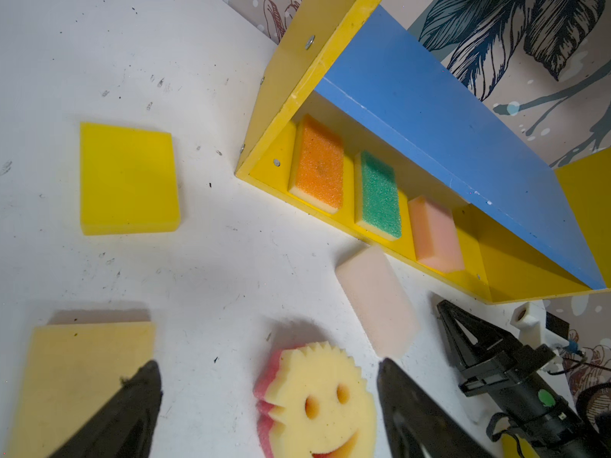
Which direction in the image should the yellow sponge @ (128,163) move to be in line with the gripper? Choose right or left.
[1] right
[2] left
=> [1]
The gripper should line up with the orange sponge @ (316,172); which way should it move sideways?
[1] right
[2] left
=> [1]
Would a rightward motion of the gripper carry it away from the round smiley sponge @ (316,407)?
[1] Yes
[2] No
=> [2]
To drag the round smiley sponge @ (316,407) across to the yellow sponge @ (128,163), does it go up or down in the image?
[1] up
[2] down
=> [1]
